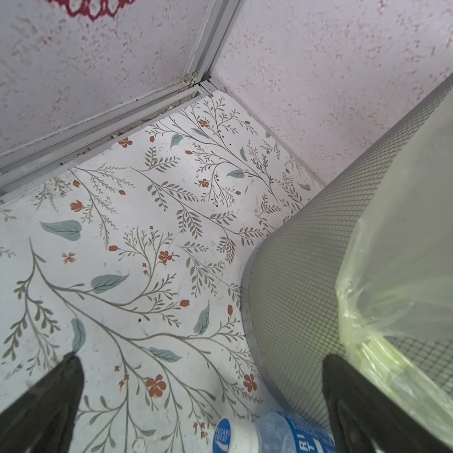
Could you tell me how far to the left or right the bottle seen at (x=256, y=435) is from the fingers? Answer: 1.3 in to the right
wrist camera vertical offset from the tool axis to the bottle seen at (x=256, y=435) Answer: 4.6 in down
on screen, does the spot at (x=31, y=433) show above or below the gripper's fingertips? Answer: below
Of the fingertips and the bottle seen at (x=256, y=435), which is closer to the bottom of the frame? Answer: the bottle seen at (x=256, y=435)
